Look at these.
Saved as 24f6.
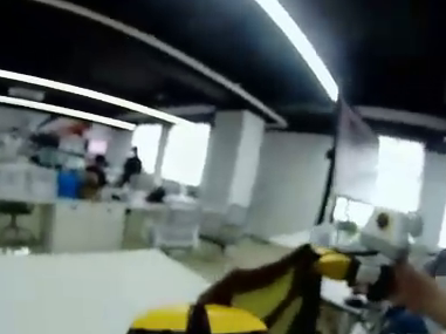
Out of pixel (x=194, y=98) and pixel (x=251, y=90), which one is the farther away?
Pixel (x=194, y=98)
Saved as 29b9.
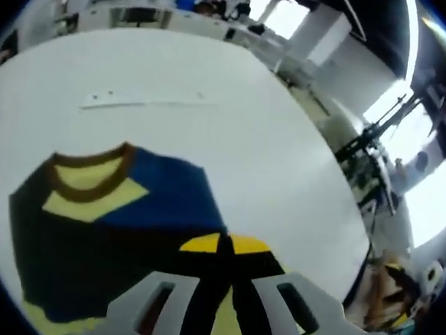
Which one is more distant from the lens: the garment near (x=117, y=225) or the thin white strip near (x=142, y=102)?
The thin white strip
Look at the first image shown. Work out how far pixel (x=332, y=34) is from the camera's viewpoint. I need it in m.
About 2.33 meters
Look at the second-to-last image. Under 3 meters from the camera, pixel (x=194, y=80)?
No
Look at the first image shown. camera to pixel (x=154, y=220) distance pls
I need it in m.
About 2.39 meters
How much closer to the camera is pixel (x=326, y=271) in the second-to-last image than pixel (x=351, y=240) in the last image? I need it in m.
0.09 meters
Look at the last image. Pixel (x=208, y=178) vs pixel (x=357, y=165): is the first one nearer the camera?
Yes
